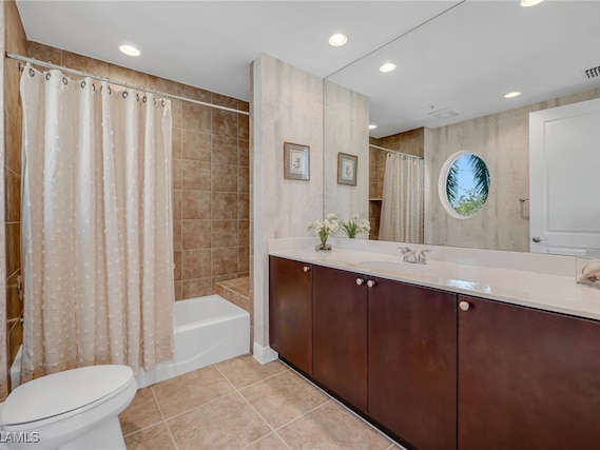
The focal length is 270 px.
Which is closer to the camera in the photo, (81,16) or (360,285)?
(360,285)

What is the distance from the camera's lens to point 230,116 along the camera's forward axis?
115 inches

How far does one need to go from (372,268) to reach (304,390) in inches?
39.6

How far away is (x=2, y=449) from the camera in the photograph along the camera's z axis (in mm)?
999

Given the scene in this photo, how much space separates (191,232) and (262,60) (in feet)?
5.48

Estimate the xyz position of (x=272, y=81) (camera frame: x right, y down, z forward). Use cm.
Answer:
(-21, -111, 213)

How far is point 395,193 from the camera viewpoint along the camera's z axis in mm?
2047

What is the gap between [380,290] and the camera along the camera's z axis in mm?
1339

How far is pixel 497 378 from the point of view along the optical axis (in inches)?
37.1

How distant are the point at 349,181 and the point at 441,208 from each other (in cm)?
82

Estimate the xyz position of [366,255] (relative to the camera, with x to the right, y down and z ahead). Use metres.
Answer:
(0.50, 0.23, 2.04)

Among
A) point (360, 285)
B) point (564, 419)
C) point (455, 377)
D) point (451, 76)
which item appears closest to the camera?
point (564, 419)

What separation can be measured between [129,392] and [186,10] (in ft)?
6.84

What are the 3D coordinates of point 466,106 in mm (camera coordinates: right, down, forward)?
(1005, -711, 1638)

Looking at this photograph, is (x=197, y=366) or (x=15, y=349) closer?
(x=15, y=349)

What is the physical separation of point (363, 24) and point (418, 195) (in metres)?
1.16

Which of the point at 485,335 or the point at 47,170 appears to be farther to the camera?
the point at 47,170

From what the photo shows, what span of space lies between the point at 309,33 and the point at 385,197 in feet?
4.13

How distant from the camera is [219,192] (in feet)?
9.51

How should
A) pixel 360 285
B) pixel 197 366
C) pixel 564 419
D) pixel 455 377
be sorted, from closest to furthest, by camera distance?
pixel 564 419 → pixel 455 377 → pixel 360 285 → pixel 197 366

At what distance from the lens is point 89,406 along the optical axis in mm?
1110

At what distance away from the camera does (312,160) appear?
93.5 inches

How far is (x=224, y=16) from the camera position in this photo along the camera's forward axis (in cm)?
170
